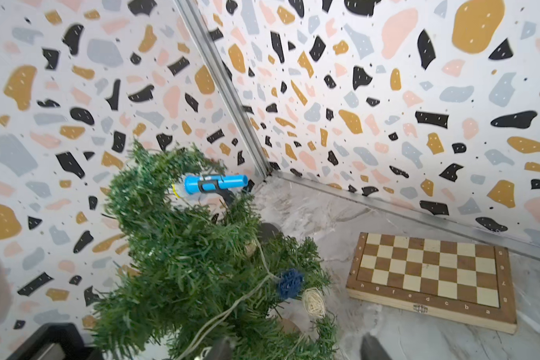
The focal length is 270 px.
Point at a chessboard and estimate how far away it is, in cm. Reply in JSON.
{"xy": [448, 279], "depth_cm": 42.3}
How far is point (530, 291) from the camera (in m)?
0.402
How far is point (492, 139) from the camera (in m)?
0.406
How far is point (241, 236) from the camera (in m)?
0.241
